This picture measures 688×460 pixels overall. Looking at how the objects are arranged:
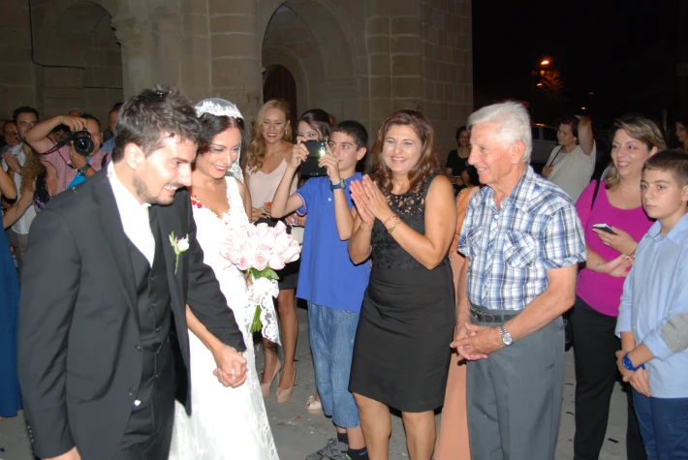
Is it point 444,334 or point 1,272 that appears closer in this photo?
point 444,334

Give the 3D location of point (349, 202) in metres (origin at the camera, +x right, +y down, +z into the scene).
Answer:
(0.03, -0.18, 3.93)

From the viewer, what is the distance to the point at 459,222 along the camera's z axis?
149 inches

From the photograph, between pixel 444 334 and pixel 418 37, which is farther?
pixel 418 37

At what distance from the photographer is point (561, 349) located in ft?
9.63

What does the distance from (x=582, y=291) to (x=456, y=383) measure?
0.92 m

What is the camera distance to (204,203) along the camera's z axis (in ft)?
10.7

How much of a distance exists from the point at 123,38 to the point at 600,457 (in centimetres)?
821

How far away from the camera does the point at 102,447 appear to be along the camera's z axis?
2.12 m

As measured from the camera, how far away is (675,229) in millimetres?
2879

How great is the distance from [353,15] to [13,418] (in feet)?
30.9

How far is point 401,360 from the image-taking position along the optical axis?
323 cm

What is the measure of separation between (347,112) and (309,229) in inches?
327

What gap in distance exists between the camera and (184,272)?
2537 mm

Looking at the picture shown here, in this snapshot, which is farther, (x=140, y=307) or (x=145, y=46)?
(x=145, y=46)

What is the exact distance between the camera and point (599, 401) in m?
3.58

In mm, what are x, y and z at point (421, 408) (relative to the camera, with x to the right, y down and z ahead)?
(410, 948, 3201)

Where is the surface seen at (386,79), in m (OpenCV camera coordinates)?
(0.85, -3.04, 12.06)

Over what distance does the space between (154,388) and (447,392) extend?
6.24 ft

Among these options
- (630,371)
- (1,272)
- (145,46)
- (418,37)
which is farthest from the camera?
(418,37)

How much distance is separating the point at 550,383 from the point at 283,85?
10.9 metres

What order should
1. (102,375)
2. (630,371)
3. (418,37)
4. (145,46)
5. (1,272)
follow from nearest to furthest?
1. (102,375)
2. (630,371)
3. (1,272)
4. (145,46)
5. (418,37)

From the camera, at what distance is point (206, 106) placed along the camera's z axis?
3.22 meters
